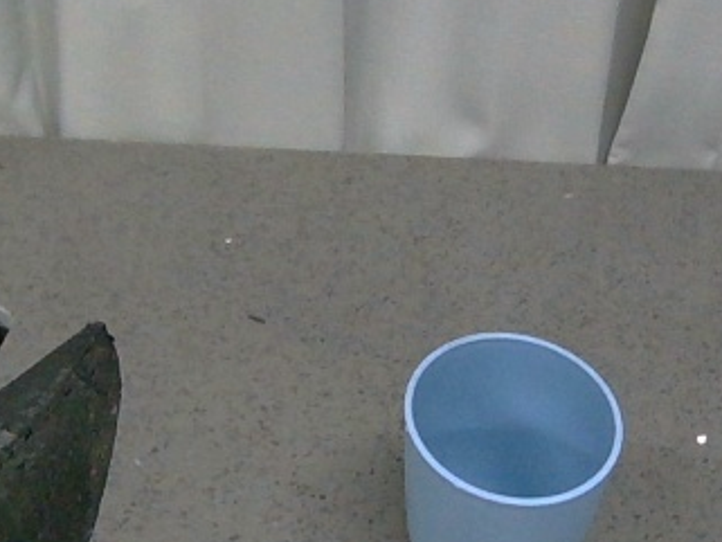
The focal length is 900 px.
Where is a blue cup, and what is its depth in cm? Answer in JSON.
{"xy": [511, 421], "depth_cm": 37.1}
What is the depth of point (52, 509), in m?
0.084
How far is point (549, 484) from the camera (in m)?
0.370
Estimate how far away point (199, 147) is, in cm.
65.3
